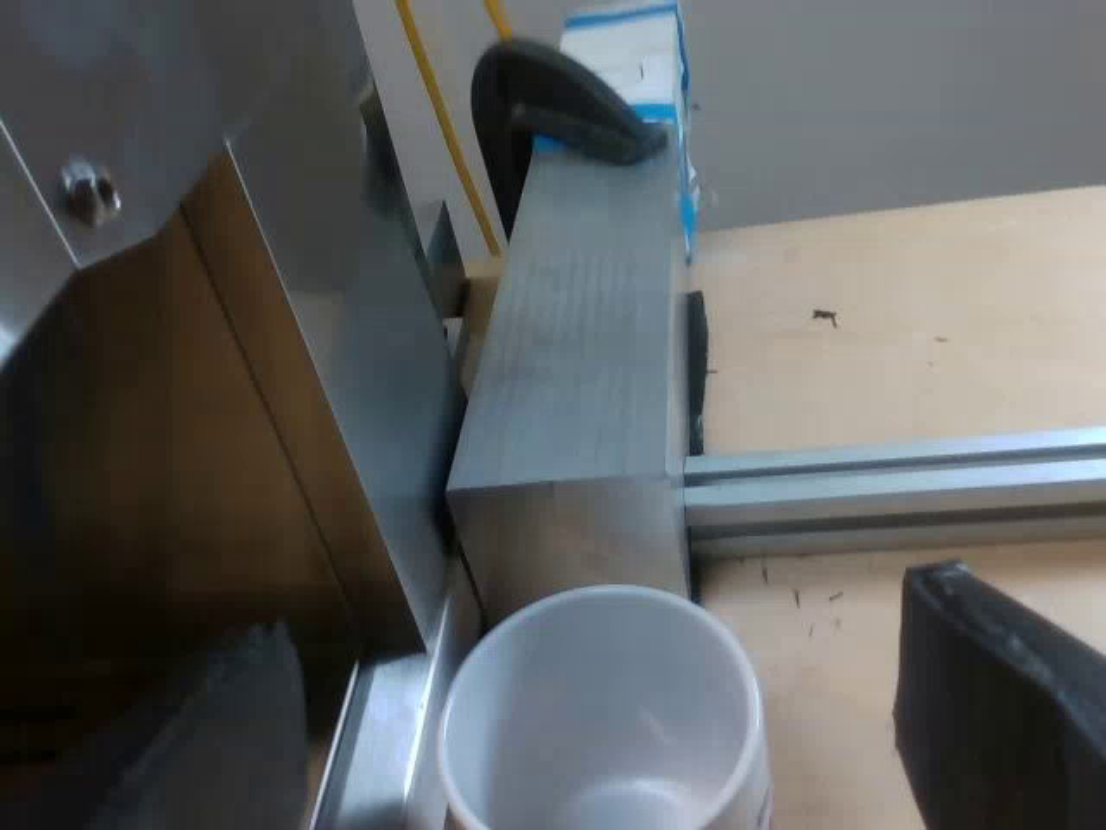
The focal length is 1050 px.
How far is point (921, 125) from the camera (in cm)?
104.9
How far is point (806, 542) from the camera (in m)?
0.42
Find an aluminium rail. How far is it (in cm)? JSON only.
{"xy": [899, 485], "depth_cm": 39.8}
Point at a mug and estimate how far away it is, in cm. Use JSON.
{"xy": [519, 692], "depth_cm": 29.7}
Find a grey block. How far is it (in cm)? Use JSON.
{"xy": [579, 312], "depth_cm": 43.7}
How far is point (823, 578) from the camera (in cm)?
41.2
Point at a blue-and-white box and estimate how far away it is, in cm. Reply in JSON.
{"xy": [631, 52], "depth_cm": 63.6}
